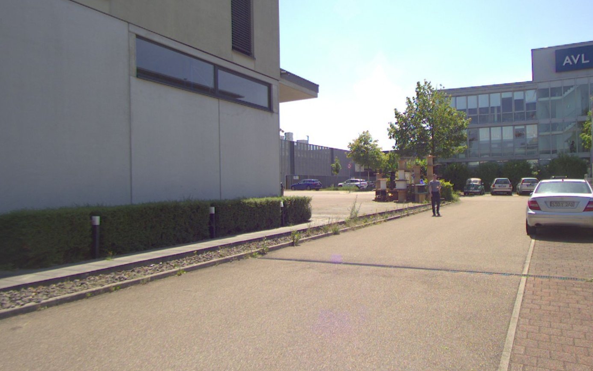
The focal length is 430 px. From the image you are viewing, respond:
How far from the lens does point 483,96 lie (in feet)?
148

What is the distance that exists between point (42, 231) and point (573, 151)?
47.0 metres

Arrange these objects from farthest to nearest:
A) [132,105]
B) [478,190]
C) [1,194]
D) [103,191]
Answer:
[478,190], [132,105], [103,191], [1,194]

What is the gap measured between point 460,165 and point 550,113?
43.3 ft

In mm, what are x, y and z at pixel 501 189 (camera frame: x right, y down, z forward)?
(17622, 325, 34906)

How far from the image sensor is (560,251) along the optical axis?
7.97m

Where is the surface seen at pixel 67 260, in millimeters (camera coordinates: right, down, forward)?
(-3853, 1215, 7617)

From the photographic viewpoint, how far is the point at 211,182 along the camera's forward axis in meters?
12.1

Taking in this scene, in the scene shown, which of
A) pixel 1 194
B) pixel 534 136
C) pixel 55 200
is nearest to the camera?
pixel 1 194

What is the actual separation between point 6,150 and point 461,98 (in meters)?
45.7

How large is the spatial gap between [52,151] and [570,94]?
48544 mm

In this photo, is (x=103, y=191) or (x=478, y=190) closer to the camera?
(x=103, y=191)

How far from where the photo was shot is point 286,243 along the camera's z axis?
403 inches

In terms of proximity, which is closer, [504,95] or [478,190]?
[478,190]

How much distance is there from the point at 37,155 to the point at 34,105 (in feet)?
2.92

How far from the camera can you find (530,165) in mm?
39544

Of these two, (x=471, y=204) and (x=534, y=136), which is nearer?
(x=471, y=204)

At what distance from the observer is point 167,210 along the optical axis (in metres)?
9.24

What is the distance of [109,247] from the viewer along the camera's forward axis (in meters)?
8.30

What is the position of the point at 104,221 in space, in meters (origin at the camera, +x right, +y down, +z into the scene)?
(-3.45, 0.63, 8.12)

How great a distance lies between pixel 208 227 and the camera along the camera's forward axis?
10.8m

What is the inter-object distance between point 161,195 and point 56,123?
2793 mm

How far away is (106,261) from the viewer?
7.37 m
